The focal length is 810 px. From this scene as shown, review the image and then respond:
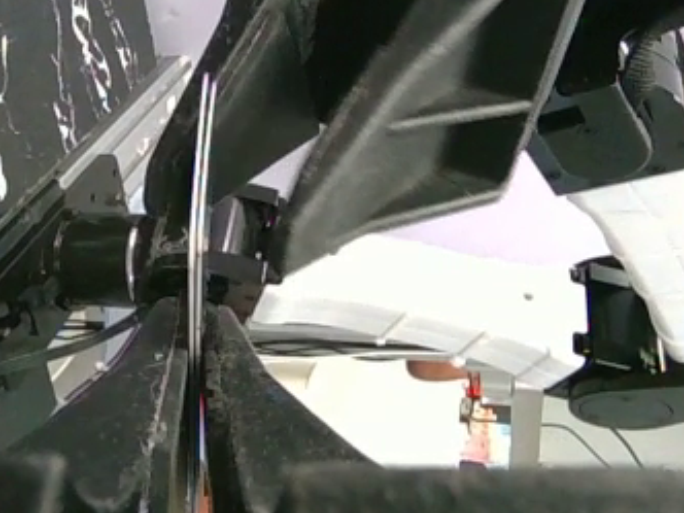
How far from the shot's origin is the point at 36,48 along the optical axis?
19.16 inches

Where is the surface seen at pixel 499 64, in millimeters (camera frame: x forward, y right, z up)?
(186, 35, 43)

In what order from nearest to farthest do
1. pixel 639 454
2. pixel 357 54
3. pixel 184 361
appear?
pixel 184 361 < pixel 357 54 < pixel 639 454

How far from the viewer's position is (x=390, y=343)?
472mm

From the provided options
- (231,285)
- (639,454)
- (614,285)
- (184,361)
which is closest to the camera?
(184,361)

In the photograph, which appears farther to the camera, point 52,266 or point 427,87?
point 52,266

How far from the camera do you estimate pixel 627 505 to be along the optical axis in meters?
0.04

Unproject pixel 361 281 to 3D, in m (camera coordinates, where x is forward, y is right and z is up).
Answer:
(0.445, 0.009, -0.013)

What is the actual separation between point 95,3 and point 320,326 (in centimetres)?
29.6

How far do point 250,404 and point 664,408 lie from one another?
15.78 inches

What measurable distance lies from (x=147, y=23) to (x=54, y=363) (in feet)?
1.01

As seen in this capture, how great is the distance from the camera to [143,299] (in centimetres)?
47.6

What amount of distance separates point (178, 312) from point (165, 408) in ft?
0.15

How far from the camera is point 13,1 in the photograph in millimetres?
458

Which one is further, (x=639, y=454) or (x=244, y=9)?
(x=639, y=454)

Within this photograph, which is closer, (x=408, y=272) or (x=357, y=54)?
(x=357, y=54)

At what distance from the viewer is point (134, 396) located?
9.5cm

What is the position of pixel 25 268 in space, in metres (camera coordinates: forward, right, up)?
(0.470, -0.192, -0.008)

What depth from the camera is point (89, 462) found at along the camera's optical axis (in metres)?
0.07

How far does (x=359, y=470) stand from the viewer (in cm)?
3.5

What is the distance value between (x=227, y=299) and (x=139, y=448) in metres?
0.39

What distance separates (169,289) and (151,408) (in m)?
0.38

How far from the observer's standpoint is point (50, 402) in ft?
1.68
